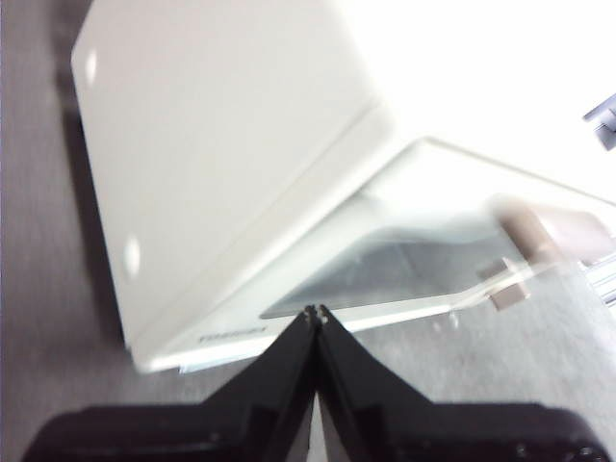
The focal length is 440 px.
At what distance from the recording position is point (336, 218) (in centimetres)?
13.8

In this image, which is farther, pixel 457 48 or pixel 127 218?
pixel 127 218

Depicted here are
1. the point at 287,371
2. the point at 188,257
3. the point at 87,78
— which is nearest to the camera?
the point at 287,371

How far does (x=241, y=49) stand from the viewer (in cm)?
14.7

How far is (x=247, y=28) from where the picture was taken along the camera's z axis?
0.475 ft

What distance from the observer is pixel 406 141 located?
0.11m

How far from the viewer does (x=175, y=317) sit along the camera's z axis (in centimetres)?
18.2

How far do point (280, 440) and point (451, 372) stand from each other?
39.8 cm

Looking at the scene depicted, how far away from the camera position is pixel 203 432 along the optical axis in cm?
5.3

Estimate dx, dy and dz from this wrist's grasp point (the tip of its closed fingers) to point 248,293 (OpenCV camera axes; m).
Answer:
(-0.027, -0.006, 0.046)

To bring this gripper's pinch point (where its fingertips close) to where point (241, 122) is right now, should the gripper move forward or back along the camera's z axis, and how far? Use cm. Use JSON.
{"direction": "forward", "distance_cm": 2.4}

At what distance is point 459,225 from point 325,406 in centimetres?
11.8

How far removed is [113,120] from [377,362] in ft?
0.64

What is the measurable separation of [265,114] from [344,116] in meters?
0.03

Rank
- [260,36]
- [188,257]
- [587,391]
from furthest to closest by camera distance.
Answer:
[587,391]
[188,257]
[260,36]

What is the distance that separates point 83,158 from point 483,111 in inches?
10.50

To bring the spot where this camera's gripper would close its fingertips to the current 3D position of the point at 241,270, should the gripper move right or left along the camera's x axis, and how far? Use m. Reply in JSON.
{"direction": "left", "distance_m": 0.027}

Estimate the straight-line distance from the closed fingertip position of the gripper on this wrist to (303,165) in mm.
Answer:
50

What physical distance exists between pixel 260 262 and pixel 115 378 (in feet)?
0.47

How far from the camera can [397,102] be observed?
0.11 m

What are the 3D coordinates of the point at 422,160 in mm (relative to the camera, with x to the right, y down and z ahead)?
(30, -20, 123)

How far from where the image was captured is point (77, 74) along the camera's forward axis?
26.5 cm

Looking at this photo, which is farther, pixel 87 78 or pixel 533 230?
pixel 87 78

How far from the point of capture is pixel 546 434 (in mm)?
52

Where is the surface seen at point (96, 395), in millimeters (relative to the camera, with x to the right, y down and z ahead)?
(-112, 84, 226)

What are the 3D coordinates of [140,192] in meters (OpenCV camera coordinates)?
(-0.081, -0.018, 0.202)

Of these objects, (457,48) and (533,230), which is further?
(533,230)
